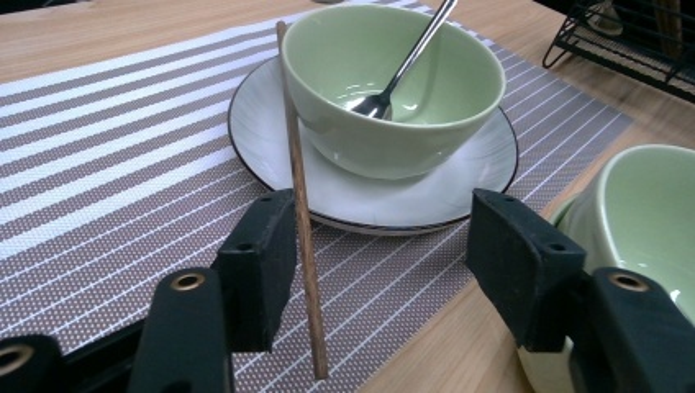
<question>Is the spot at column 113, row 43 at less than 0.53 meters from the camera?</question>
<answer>Yes.</answer>
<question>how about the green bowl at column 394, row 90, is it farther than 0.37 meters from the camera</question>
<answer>No.</answer>
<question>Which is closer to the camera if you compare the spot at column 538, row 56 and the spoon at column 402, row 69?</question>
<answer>The spoon at column 402, row 69.</answer>
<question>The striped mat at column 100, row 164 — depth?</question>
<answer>~0.213 meters.</answer>
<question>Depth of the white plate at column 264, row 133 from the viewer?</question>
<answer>~0.231 meters.</answer>
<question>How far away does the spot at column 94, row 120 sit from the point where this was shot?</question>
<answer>~0.236 meters.</answer>
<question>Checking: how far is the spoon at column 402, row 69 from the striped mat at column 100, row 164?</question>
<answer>~0.195 meters.</answer>
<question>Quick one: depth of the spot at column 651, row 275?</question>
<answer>~0.168 meters.</answer>
